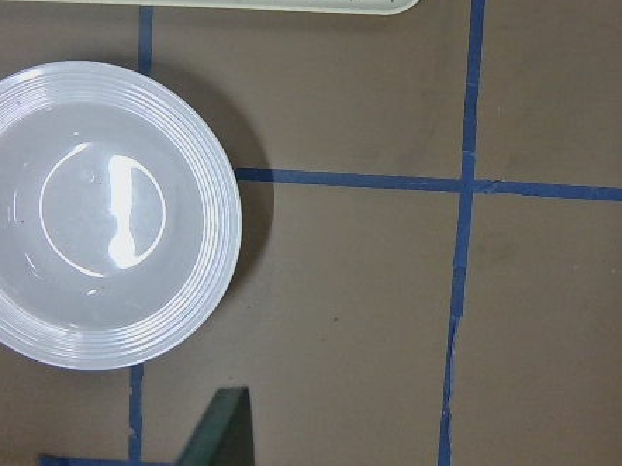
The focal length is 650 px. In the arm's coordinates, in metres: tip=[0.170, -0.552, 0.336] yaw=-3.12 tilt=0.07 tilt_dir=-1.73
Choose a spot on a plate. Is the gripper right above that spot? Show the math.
Plate: pixel (93, 210)
Spot straight below the gripper: (410, 220)
Error right in the picture ≈ -0.237 m
Error up in the picture ≈ 0.013 m
Picture right, in the arm's axes = (cos(yaw), sin(yaw)) = (cos(-3.12), sin(-3.12)) = (-1.000, -0.022)
Picture up, in the arm's axes = (-sin(yaw), cos(yaw)) = (0.022, -1.000)
Move = error right × picture right + error up × picture up = -0.237 × (-1.000, -0.022) + 0.013 × (0.022, -1.000) = (0.237, -0.008) m
New position = tip + move = (0.170, -0.552) + (0.237, -0.008) = (0.407, -0.560) m
Length of the move = √(0.237² + (-0.008)²) = 0.237 m
Lined up (within 0.02 m)? 0.237 ≥ 0.02, so no
